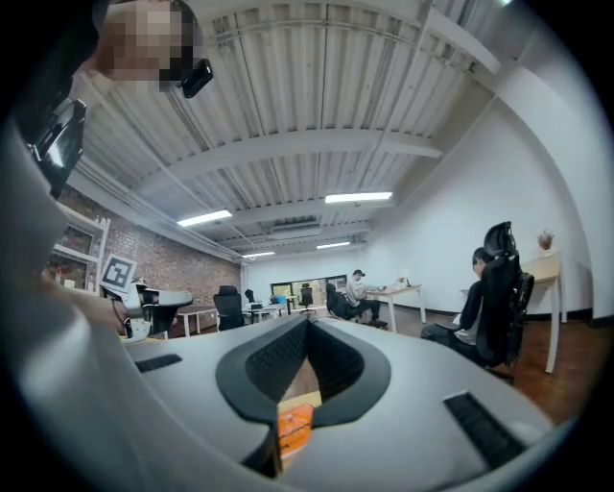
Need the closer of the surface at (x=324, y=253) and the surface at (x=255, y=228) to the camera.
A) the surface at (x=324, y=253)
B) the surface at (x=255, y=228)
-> B
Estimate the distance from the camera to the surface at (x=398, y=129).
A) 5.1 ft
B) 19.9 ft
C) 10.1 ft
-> A
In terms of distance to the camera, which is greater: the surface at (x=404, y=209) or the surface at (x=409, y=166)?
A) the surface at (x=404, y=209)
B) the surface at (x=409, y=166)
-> A
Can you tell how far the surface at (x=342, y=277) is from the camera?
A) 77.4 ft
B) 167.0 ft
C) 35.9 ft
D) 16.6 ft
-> D
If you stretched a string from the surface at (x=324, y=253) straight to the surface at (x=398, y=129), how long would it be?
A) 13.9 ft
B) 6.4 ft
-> A
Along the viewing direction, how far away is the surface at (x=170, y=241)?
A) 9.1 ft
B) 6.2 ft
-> A
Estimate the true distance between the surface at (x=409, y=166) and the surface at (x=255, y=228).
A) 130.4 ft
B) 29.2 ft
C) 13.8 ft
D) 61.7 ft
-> C
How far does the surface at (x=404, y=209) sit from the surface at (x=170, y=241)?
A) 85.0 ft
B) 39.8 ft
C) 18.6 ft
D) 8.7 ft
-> C
